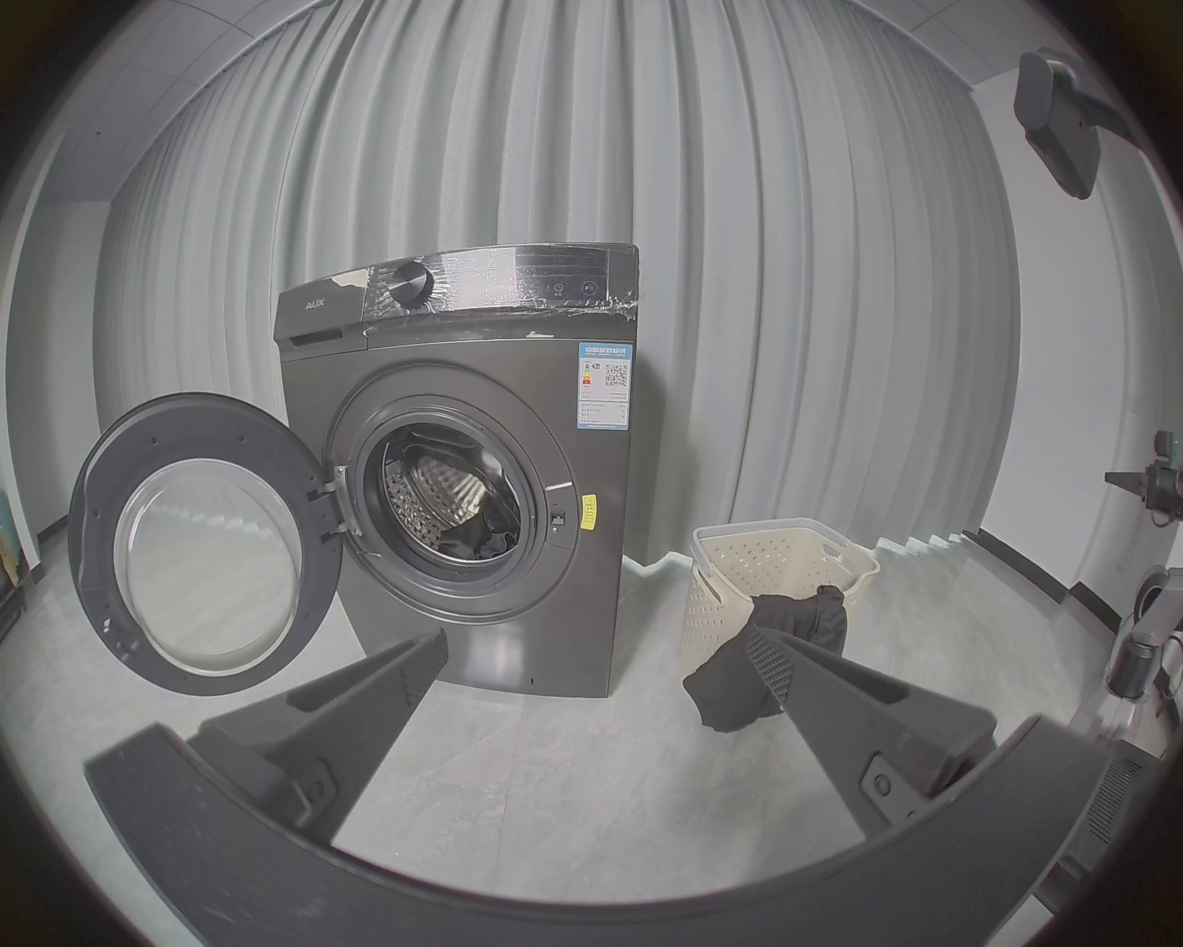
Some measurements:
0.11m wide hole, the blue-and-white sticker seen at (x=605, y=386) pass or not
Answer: yes
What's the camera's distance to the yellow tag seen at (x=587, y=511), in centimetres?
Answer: 46.3cm
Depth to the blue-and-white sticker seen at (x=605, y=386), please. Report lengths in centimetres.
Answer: 40.5cm
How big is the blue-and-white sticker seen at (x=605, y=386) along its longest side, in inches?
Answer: 4.4in
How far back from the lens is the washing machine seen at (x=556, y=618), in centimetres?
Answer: 53.5cm
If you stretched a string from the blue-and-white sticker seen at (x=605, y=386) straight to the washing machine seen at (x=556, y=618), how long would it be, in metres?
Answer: 0.398m
